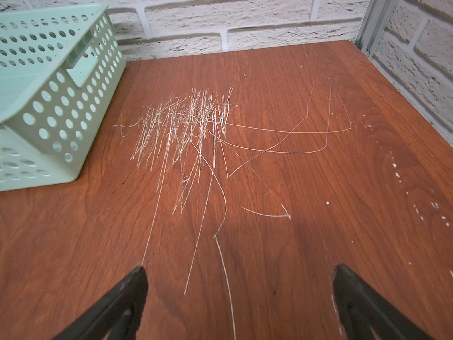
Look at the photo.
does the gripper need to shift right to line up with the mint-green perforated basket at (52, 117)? no
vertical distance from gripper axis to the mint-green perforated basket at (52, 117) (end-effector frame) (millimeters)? 47 up
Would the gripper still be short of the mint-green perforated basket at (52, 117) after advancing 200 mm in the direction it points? no
